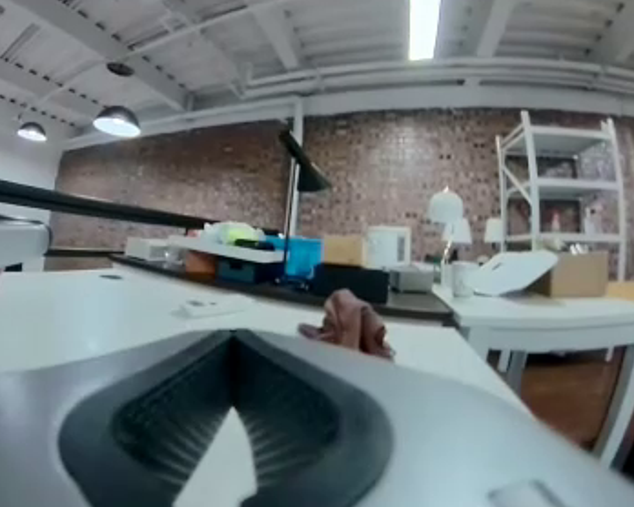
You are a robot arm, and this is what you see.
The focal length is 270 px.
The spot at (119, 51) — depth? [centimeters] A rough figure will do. Approximately 197cm.
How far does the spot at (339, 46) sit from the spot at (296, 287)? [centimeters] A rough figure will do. Approximately 279cm.
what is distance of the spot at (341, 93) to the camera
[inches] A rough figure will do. Approximately 112in.
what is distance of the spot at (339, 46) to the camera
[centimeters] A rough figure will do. Approximately 245cm.
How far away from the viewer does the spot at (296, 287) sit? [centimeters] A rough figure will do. Approximately 82cm.
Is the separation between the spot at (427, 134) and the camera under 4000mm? Yes.
